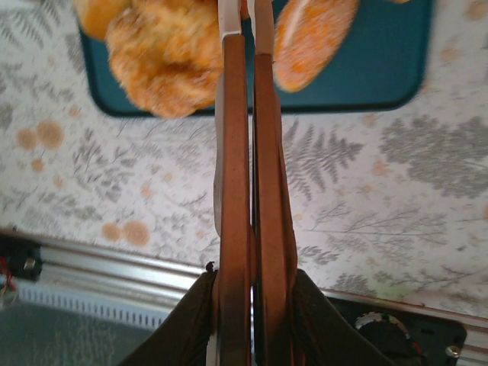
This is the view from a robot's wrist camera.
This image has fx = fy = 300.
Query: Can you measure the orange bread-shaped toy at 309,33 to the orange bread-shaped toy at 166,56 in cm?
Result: 13.5
